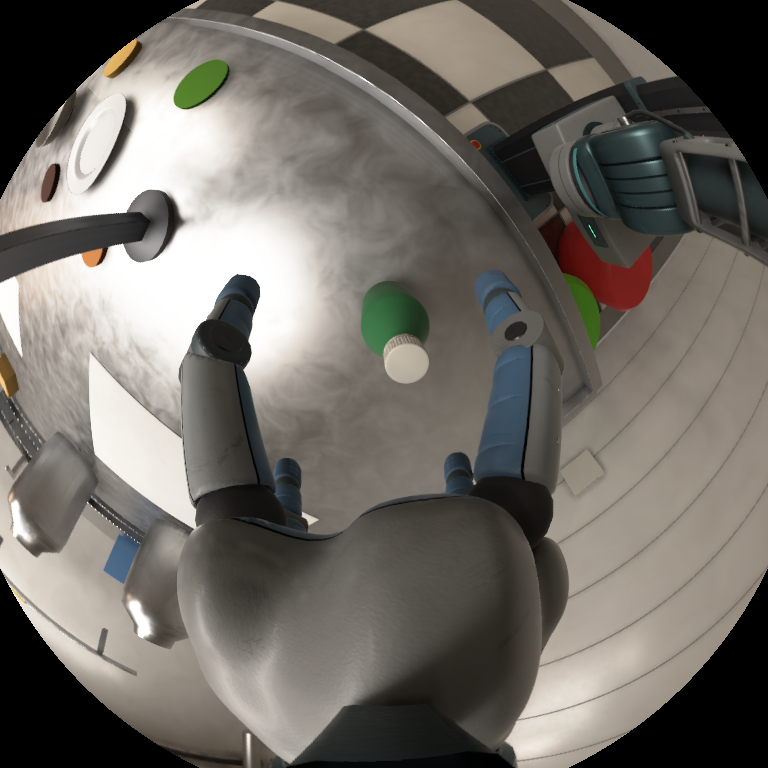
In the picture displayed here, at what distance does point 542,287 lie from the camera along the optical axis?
0.325 meters

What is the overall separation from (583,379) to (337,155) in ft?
1.881

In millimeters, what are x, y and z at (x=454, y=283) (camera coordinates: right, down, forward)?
(96, -136, 322)

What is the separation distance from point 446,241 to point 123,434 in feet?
2.790

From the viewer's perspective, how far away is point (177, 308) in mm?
302

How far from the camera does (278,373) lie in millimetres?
375

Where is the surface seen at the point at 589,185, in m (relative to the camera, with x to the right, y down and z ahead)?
(0.240, -0.232, 0.165)

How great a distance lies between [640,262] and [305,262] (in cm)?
148.8

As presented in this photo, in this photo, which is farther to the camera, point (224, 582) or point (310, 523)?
point (310, 523)

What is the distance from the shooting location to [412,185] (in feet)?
0.827

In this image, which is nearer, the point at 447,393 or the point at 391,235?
the point at 391,235

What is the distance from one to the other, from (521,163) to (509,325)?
0.981 m

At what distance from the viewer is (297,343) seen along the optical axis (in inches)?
13.88

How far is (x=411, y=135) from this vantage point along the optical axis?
213 mm

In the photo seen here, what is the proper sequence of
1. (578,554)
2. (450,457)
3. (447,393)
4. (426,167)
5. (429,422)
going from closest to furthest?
1. (450,457)
2. (426,167)
3. (447,393)
4. (429,422)
5. (578,554)

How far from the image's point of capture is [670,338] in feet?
2.837

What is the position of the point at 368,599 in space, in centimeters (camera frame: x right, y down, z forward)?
(-0.2, 2.5, 2.3)

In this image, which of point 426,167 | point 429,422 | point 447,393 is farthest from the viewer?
point 429,422

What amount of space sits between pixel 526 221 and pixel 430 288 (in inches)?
6.48

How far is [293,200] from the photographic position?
0.251m

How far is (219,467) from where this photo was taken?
45mm

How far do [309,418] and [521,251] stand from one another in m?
0.426

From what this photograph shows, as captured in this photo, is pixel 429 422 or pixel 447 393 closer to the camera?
pixel 447 393
